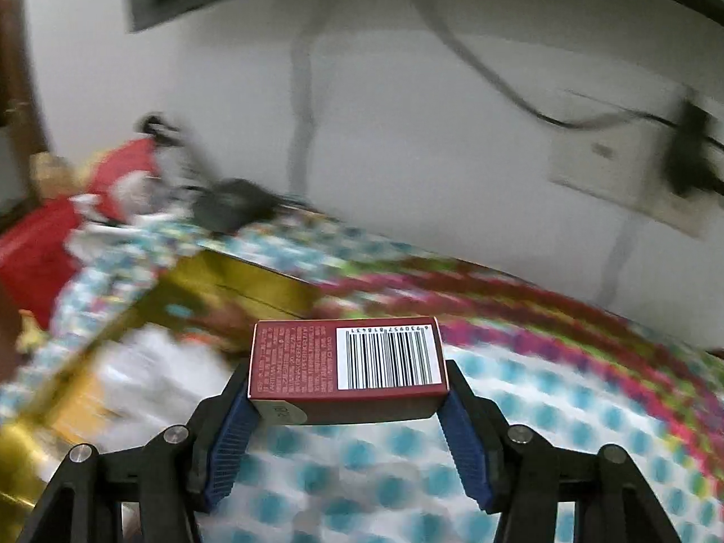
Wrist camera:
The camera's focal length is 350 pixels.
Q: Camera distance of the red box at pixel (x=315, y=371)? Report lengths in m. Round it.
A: 0.10 metres
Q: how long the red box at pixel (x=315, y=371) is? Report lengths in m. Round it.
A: 0.06 metres
